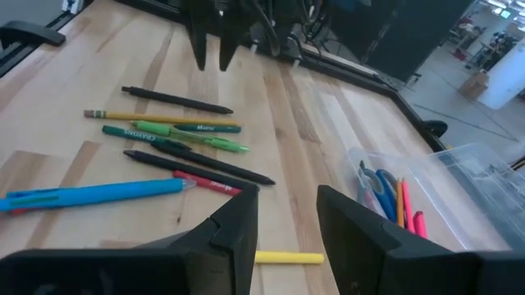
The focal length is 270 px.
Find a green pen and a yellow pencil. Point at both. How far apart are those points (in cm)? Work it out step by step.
Green pen: pixel (156, 128), depth ≈ 30.0 cm
Yellow pencil: pixel (90, 113), depth ≈ 28.4 cm
Gap in the image plane ≈ 6.6 cm
Depth gap = 30.0 - 28.4 = 1.6 cm
Distance = √(gap in the image plane² + depth gap²) = √(6.6² + 1.6²) = 6.8 cm
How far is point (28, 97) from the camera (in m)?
0.27
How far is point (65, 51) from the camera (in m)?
0.35
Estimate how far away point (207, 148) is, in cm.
31.9
